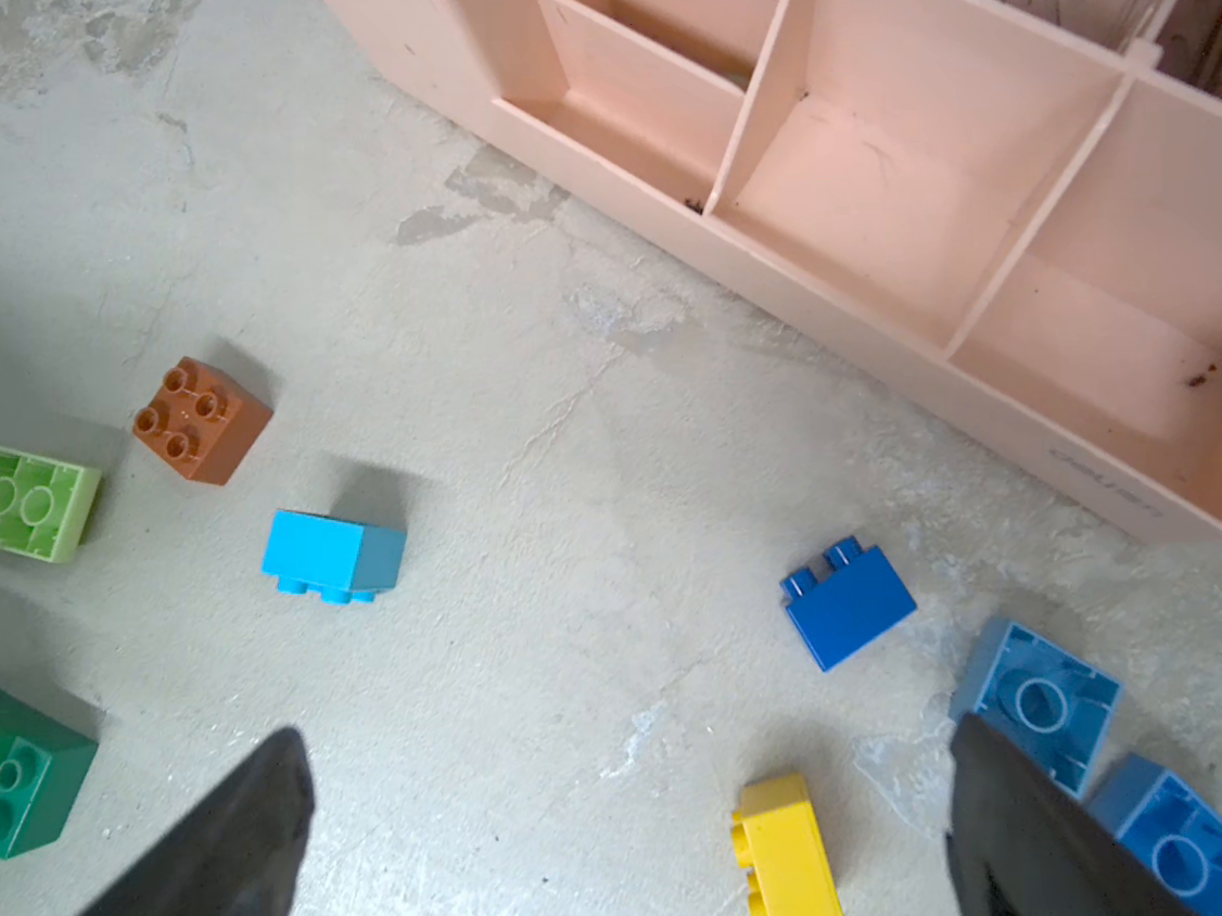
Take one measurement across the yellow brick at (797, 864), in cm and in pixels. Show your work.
Real size ≈ 2.1 cm
Opposite edges: (748, 878), (826, 856)
Apparent size = √((826 − 748)² + (878 − 856)²) = 81 px
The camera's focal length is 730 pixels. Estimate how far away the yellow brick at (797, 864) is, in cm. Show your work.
Distance = focal length × real size / apparent size = 730 × 2.1 / 81 = 18.9 cm
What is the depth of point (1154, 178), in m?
0.18
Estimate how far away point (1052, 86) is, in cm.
17.9
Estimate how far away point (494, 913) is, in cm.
22.8
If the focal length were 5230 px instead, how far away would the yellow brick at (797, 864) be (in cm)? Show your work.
Distance = focal length × real size / apparent size = 5230 × 2.1 / 81 = 135.6 cm
